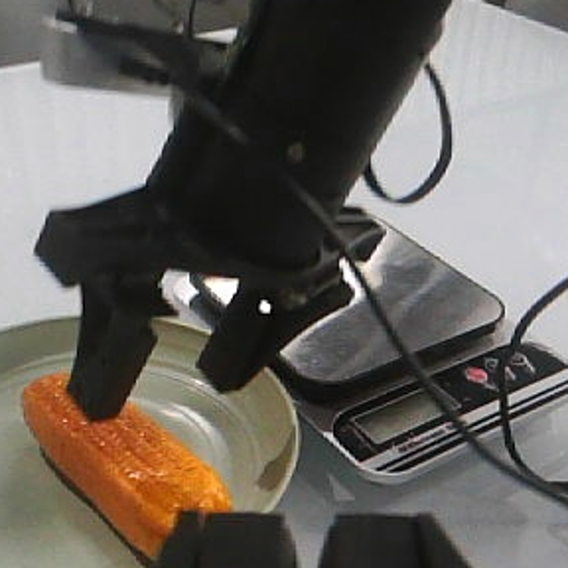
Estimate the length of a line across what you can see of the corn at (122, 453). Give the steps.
Physical span ≈ 4.4 cm
Edges: (81, 494), (154, 422)
Span in the image = √((154 − 81)² + (494 − 422)²) = 103 px
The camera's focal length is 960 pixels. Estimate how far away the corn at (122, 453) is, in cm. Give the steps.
Depth = focal length × physical span ÷ span in the image = 960 × 4.4 ÷ 103 = 41.0 cm
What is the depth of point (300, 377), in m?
0.471
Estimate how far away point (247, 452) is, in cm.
46.1
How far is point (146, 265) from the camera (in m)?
0.337
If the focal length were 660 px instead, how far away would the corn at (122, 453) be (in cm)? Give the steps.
Depth = focal length × physical span ÷ span in the image = 660 × 4.4 ÷ 103 = 28.2 cm
